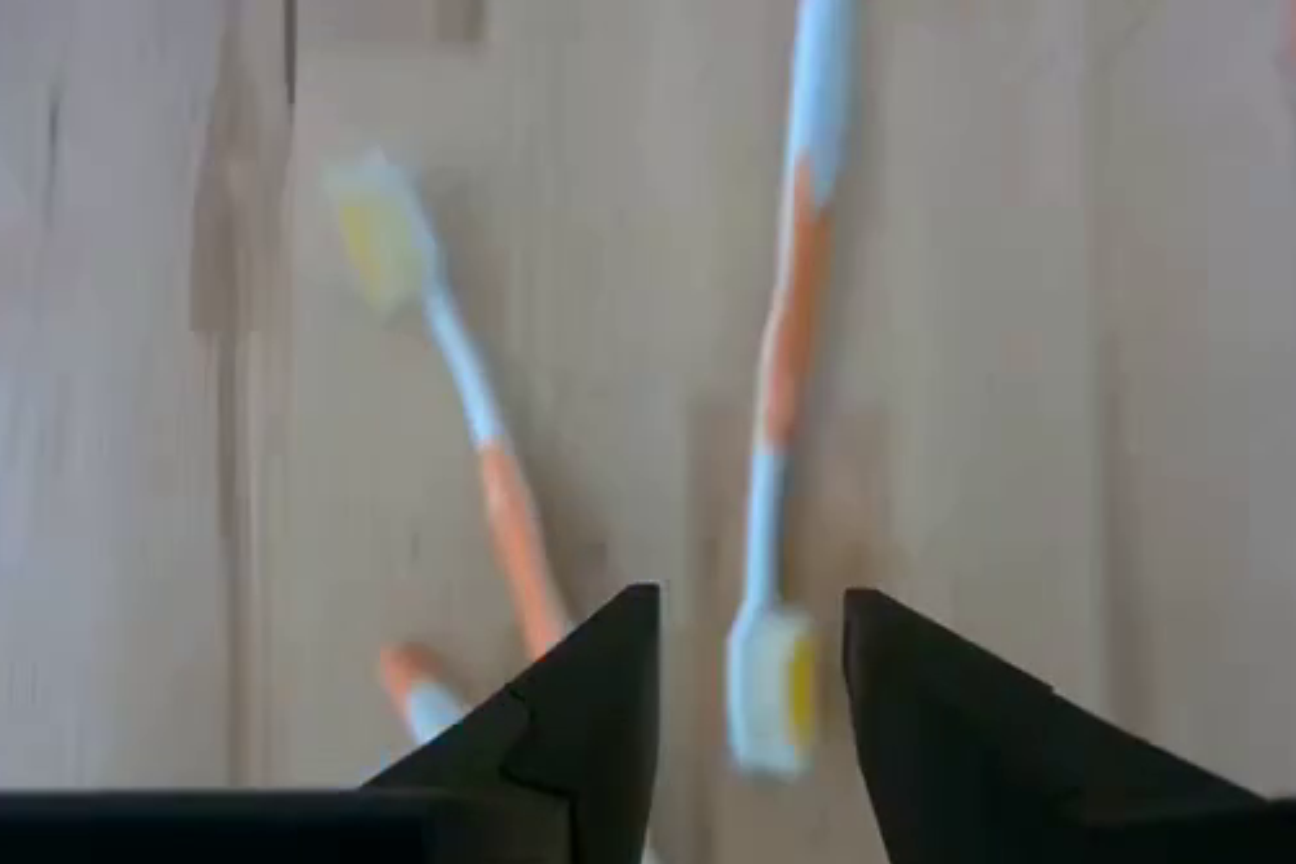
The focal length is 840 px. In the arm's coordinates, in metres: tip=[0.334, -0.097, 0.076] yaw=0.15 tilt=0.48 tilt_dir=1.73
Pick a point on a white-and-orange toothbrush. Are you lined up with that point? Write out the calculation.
White-and-orange toothbrush: pixel (769, 660)
Spot straight below the gripper: (729, 607)
Gap right in the picture ≈ 0.006 m
Gap up in the picture ≈ -0.011 m
Picture right, in the arm's axes = (cos(yaw), sin(yaw)) = (cos(0.15), sin(0.15)) = (0.989, 0.149)
Picture up, in the arm's axes = (-sin(yaw), cos(yaw)) = (-0.149, 0.989)
Move = gap right × picture right + gap up × picture up = 0.006 × (0.989, 0.149) + (-0.011) × (-0.149, 0.989) = (0.008, -0.010) m
Goal = tip + move = (0.334, -0.097) + (0.008, -0.010) = (0.342, -0.107) m
Distance to move = √(0.008² + (-0.010)²) = 0.013 m
Lined up (within 0.02 m)? 0.013 < 0.02, so yes
